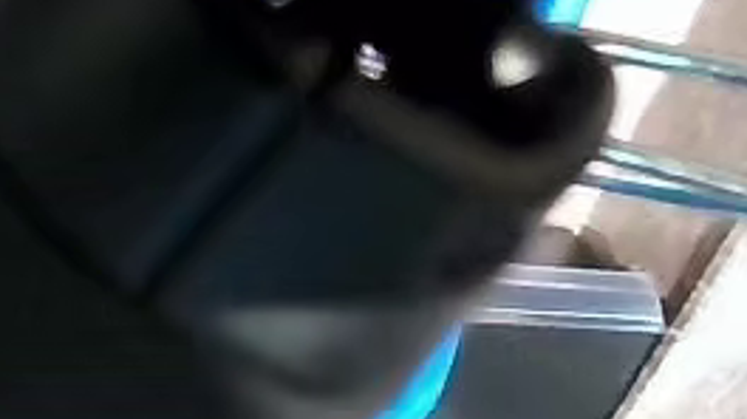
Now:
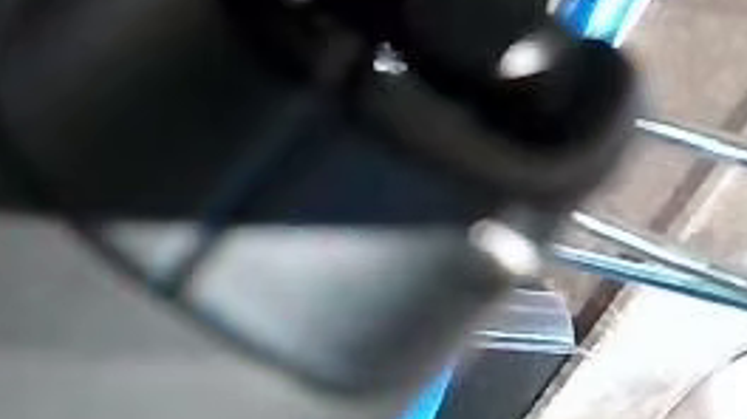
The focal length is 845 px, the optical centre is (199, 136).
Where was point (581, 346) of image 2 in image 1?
[672, 327]
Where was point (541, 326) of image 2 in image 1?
[625, 306]
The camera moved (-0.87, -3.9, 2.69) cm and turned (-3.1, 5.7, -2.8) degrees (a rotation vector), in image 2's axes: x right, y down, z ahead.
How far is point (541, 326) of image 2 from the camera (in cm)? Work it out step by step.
Same point in image 1: (625, 306)
Lens distortion: small
Corrected for the turn = (625, 306) rotated by (3.1, -5.7, 2.8) degrees = (514, 270)
Parallax in y = 270 - 326 = -56 px
Pixels from centre = 270 - 136 = 134 px
Depth = (focal length * move down - pixels from centre * move ahead) / parallax = (845 * (-3.9) - 134 * 2.69) / (-56) = (-3295.5 - 360.46) / (-56) = -3655.96 / (-56) = 65.3 cm
